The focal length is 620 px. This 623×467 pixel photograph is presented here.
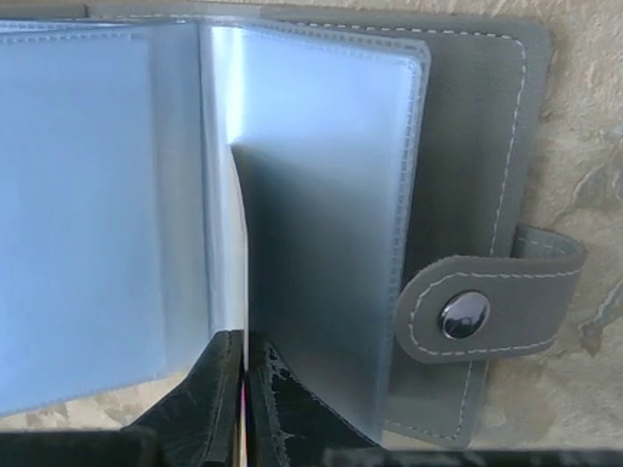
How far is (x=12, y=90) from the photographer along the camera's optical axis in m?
0.125

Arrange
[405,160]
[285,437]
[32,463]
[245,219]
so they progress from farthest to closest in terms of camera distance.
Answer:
[245,219] > [405,160] > [285,437] > [32,463]

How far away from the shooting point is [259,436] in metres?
0.082

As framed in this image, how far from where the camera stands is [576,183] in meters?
0.129

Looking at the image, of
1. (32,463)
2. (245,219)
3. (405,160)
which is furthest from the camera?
(245,219)

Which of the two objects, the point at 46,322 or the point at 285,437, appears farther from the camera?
the point at 46,322

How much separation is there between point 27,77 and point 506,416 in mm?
136

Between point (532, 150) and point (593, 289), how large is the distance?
33 mm

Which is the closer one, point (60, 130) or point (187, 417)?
point (187, 417)

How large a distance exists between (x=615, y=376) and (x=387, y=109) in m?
0.081

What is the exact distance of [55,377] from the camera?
0.501 feet

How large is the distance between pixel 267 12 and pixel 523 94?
56mm

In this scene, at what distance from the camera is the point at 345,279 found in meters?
0.130

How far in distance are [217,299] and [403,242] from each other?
6.0 cm

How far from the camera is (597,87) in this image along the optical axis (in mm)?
121

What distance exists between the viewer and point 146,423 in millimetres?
85

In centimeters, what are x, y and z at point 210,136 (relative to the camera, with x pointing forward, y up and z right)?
(14.6, 2.3, -2.4)

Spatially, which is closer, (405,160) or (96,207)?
(405,160)

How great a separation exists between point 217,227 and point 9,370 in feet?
0.206

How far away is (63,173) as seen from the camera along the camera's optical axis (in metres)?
0.136

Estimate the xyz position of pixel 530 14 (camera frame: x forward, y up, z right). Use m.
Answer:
(0.120, 0.041, 0.041)

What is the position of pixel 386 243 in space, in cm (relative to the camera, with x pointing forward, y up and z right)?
(12.0, -0.2, 1.4)

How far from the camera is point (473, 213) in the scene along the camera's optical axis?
0.436 feet
